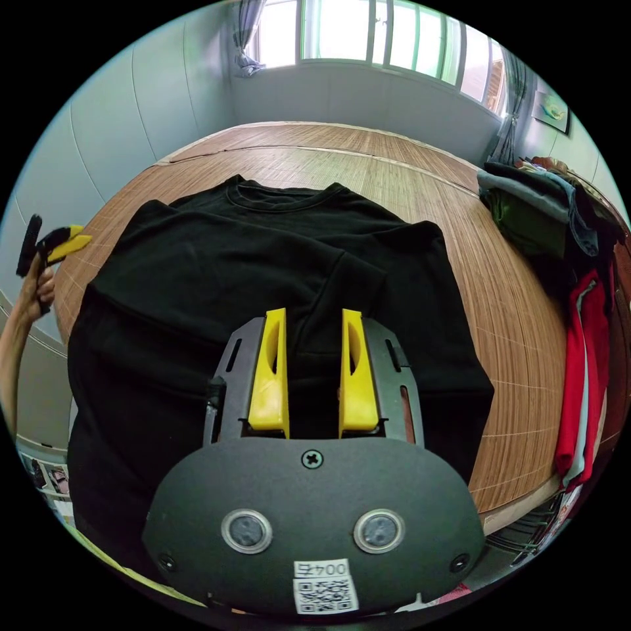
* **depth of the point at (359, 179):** 21.4 inches.
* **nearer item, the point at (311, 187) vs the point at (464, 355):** The point at (464, 355).
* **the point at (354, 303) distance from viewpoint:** 11.9 inches.
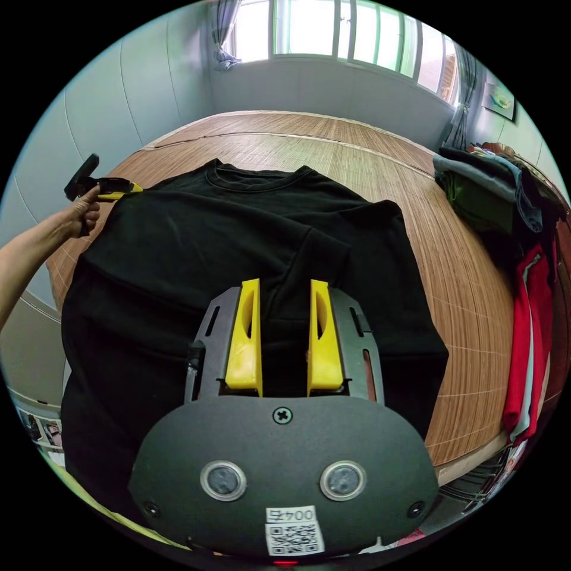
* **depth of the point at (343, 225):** 14.4 inches.
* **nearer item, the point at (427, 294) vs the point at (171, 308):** The point at (171, 308).
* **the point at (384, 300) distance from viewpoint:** 10.9 inches.
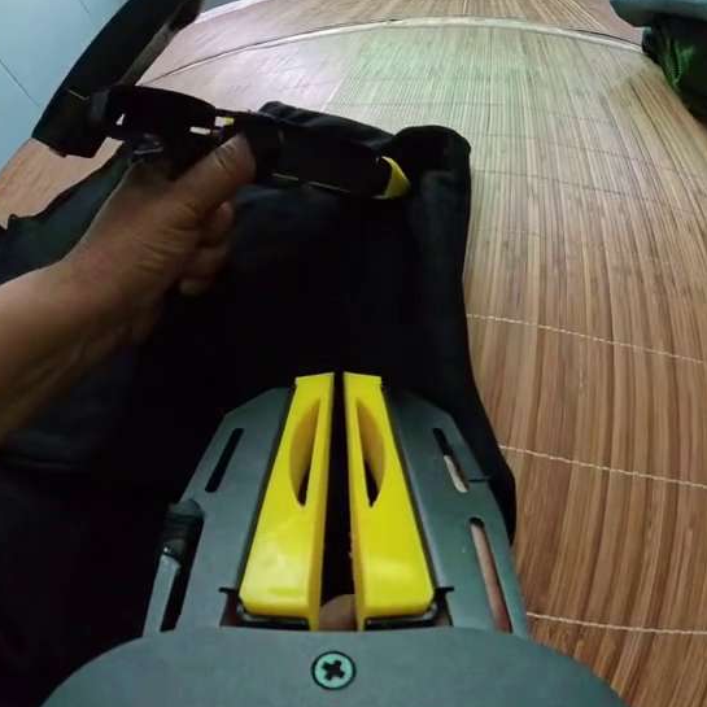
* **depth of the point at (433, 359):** 10.3 inches.
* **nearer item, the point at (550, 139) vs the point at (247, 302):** The point at (247, 302).
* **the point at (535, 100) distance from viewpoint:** 17.9 inches.
